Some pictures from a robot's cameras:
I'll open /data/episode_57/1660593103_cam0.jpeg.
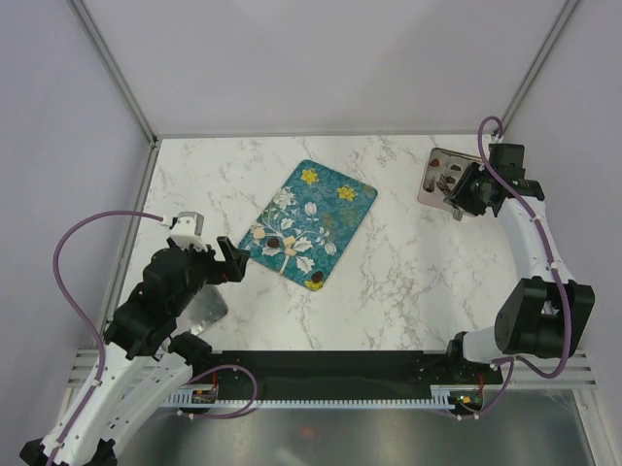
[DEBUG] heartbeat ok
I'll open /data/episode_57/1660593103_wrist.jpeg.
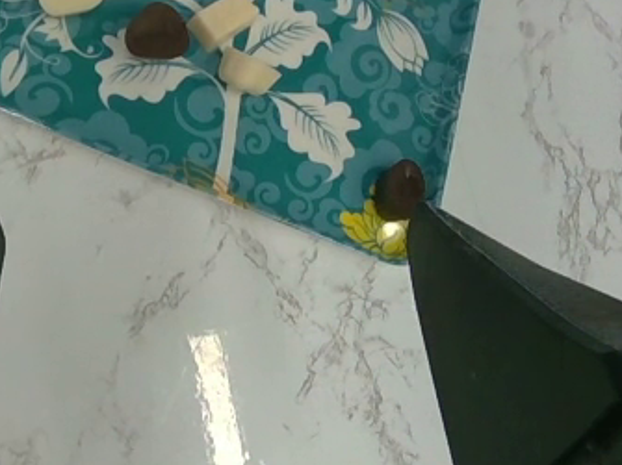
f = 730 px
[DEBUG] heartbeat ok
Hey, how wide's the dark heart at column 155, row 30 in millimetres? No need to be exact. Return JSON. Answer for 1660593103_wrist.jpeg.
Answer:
{"estimate_mm": 33}
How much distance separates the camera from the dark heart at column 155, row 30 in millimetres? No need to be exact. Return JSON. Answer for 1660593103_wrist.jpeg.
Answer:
{"estimate_mm": 371}
